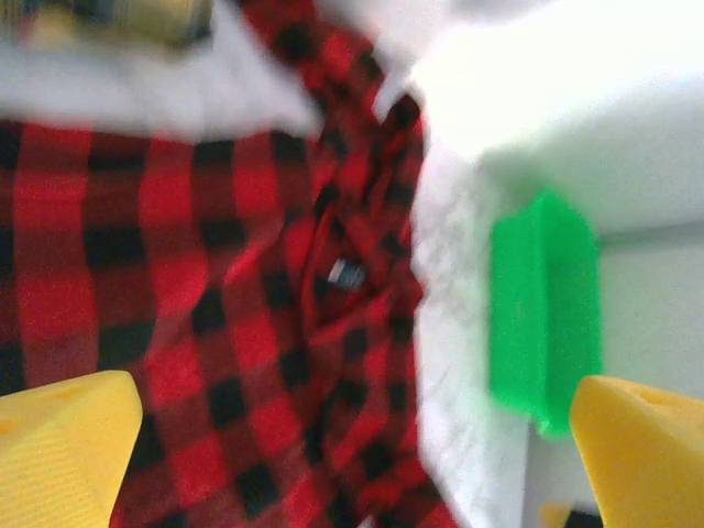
Of the two, the point at [18, 488] and the point at [234, 158], the one nearest the camera is the point at [18, 488].
Of the two, the point at [628, 475] and the point at [447, 264], the one nearest the camera is the point at [628, 475].
Of the two, the point at [392, 141] and the point at [628, 408], the one nearest the camera is the point at [628, 408].
Looking through the camera, the point at [64, 387] is about 8.2 cm away.
The 3D distance between the point at [628, 408] and the point at [64, 387] comes to 10.5 cm.
